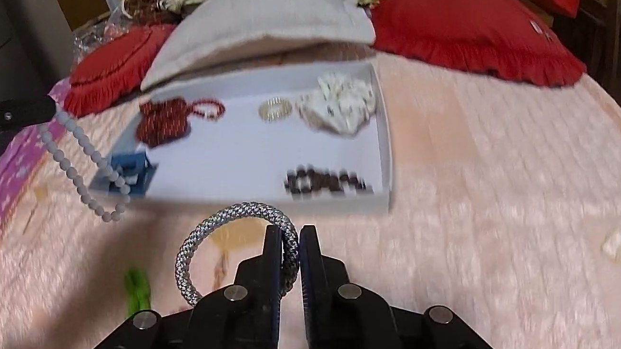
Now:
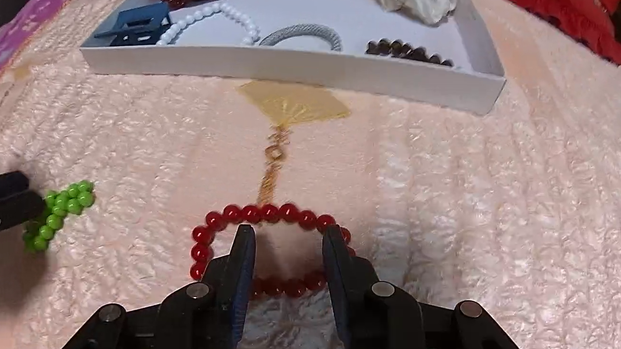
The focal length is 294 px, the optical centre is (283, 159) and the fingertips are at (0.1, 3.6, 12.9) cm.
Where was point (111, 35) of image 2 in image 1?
[109, 180]
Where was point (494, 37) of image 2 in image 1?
[402, 135]
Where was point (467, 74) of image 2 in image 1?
[354, 198]
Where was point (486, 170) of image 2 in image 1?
[378, 267]
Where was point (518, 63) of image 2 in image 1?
[434, 146]
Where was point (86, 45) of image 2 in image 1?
[92, 187]
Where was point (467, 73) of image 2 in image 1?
[354, 198]
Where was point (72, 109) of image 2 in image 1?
[88, 236]
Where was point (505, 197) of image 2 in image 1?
[393, 287]
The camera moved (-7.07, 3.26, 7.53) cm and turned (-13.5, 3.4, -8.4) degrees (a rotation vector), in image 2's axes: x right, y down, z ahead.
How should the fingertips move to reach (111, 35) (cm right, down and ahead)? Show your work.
Match in image 1: (109, 180)
Lens distortion: too large to triangulate
Depth ≈ 21.9 cm
Right of the camera ≈ -15.8 cm
Down from the camera ≈ -11.4 cm
Offset = (right, down, depth) − fingertips = (-15.8, -11.4, 21.9) − (0.1, 3.6, 12.9) = (-15.9, -15.0, 9.0) cm
Would closing now pinch that exact spot? no
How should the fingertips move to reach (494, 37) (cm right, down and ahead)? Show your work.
Match in image 1: (402, 135)
Lens distortion: too large to triangulate
Depth ≈ 21.2 cm
Right of the camera ≈ 20.5 cm
Down from the camera ≈ -11.8 cm
Offset = (right, down, depth) − fingertips = (20.5, -11.8, 21.2) − (0.1, 3.6, 12.9) = (20.4, -15.4, 8.3) cm
Would closing now pinch that exact spot? no
